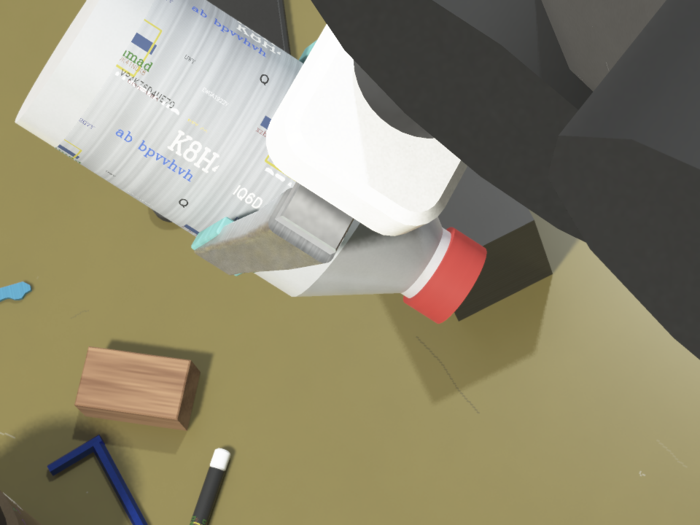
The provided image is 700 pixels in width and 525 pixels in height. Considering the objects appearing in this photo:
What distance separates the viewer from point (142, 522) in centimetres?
112.0

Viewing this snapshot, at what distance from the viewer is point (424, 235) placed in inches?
32.35

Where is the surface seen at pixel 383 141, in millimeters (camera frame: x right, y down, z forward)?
(9, -33, 680)

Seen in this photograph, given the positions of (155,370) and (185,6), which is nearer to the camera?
(185,6)

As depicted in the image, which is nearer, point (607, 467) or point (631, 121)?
point (631, 121)

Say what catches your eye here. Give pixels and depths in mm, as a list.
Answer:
- block (137, 388): 1128 mm

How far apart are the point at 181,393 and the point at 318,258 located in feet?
1.412

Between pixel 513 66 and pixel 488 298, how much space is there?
0.625m

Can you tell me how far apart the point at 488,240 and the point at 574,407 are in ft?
0.299

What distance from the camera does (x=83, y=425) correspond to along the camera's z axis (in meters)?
1.147

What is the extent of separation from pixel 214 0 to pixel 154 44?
420mm

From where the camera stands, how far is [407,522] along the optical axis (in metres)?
1.101

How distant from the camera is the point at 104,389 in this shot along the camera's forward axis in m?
1.131

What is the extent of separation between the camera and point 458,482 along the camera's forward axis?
43.44 inches

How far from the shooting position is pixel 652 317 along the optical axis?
1113 mm

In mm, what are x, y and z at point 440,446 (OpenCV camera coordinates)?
(40, 81, 1111)

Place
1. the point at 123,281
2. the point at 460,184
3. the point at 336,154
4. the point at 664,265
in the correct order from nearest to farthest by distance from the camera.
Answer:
the point at 664,265 < the point at 336,154 < the point at 460,184 < the point at 123,281

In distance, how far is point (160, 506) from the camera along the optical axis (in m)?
1.126
